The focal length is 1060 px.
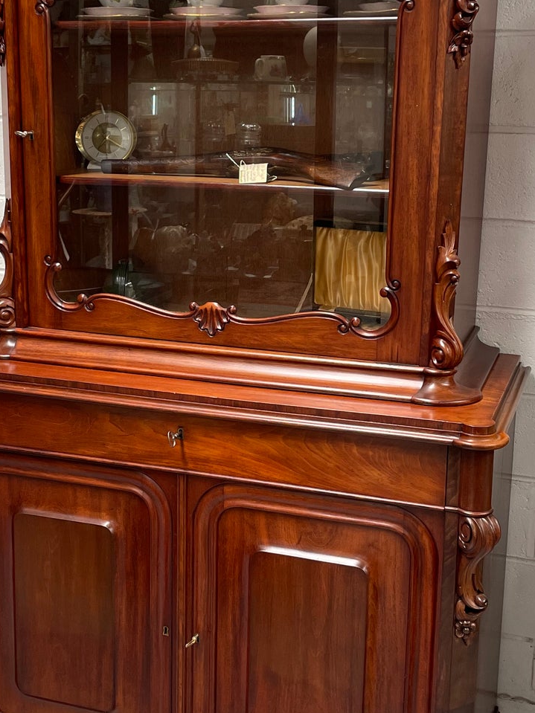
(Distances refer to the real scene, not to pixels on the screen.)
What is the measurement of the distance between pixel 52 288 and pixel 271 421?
0.55 meters

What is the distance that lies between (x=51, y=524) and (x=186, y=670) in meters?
0.39

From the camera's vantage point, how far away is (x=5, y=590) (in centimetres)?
217

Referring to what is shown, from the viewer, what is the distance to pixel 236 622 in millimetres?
2004

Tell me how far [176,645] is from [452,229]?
94cm

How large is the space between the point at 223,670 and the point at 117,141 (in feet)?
3.42

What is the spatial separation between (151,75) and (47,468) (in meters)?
0.79

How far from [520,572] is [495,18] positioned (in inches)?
46.8

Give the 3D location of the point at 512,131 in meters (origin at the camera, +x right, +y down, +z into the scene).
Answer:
(0.51, -0.47, 2.22)

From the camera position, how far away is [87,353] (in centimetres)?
205

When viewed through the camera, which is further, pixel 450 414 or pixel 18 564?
pixel 18 564

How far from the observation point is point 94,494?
2056 millimetres

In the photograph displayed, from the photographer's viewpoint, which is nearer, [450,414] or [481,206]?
[450,414]

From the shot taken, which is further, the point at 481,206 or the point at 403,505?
the point at 481,206

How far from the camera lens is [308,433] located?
1867 millimetres

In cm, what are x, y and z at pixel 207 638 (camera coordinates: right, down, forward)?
(-12, 54, 203)

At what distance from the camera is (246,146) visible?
200 cm

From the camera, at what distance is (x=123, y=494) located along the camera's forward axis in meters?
2.03

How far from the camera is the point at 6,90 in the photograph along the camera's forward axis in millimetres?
2030

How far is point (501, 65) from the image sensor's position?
220 centimetres

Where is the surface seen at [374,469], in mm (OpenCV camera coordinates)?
(183, 194, 1837)
